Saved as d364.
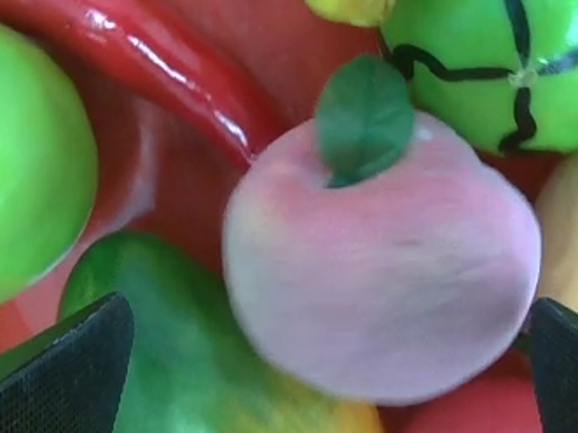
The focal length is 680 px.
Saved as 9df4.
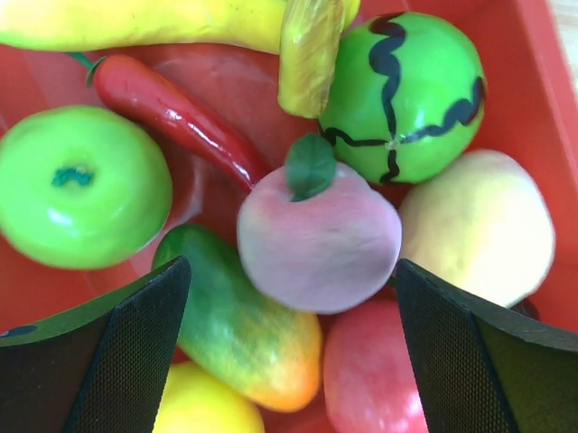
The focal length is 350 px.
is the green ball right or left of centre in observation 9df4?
Right.
